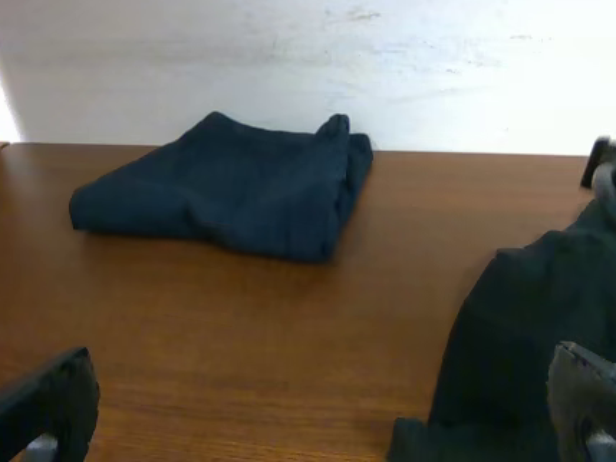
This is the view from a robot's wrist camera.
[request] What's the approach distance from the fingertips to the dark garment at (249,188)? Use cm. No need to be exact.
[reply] 36 centimeters
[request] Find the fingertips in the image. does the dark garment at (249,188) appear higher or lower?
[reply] higher
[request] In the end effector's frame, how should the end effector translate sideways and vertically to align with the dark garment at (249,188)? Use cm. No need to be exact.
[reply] 8 centimeters left / 12 centimeters down
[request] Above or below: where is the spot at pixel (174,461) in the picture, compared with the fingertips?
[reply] below
